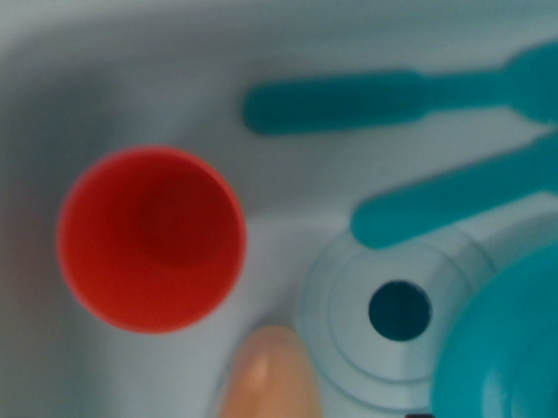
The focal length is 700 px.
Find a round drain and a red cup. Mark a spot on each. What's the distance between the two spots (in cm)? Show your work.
Round drain: at (399, 310), depth ≈ 20.5 cm
Red cup: at (152, 240), depth ≈ 20.3 cm
Offset across the image ≈ 7.5 cm
Depth offset = 20.5 - 20.3 = 0.2 cm
Distance = sqrt(offset across the image^2 + depth offset^2) = sqrt(7.5^2 + 0.2^2) = 7.5 cm
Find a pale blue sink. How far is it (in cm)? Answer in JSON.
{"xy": [24, 84], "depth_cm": 16.3}
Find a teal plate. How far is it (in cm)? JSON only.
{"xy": [530, 360], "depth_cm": 19.4}
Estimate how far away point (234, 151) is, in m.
0.203
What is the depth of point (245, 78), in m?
0.201
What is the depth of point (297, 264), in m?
0.205
